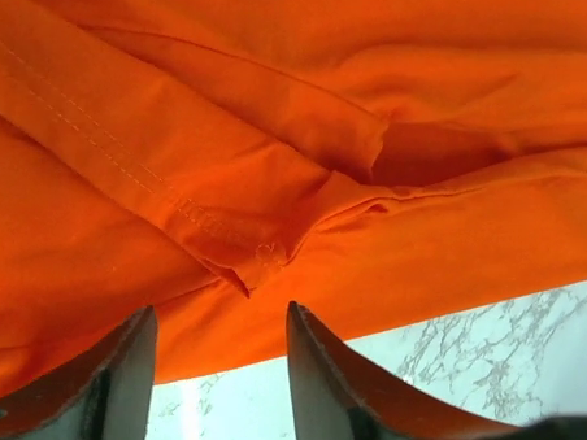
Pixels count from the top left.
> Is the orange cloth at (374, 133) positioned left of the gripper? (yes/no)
no
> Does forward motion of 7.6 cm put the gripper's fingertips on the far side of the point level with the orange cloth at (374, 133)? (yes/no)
no
